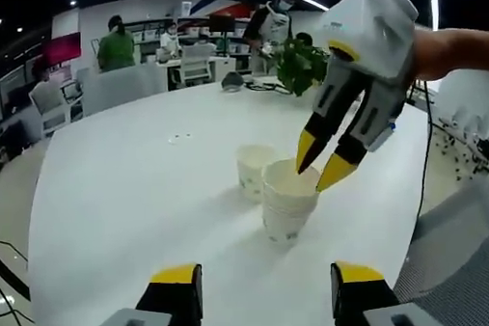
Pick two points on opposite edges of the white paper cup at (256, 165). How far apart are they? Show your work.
Physical size ≈ 10.1 cm
Endpoints: (256, 145), (256, 202)
Size in pixels = 202 − 145 = 57 px
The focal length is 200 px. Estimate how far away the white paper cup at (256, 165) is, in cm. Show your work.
Distance = focal length × physical size / size in pixels = 200 × 10.1 / 57 = 35.4 cm
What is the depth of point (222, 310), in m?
0.206
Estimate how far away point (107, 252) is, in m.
0.237
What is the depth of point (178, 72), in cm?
264.7
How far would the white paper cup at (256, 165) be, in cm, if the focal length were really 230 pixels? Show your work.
Distance = focal length × physical size / size in pixels = 230 × 10.1 / 57 = 40.8 cm
